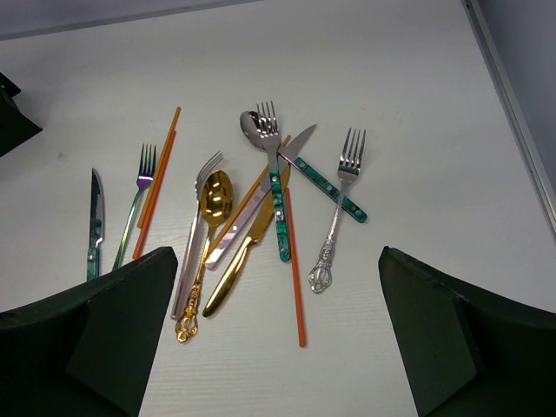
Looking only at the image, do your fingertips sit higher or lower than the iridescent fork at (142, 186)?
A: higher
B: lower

B

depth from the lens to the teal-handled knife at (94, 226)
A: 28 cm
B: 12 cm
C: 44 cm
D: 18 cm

C

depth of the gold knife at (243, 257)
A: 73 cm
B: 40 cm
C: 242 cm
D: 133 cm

B

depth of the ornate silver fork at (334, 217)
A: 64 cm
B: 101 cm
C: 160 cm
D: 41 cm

D

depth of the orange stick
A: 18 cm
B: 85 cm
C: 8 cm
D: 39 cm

D

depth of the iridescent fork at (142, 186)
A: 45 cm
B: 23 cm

A

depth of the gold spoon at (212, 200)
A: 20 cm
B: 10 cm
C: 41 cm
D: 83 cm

C

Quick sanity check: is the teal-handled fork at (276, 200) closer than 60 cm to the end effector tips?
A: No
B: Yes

B

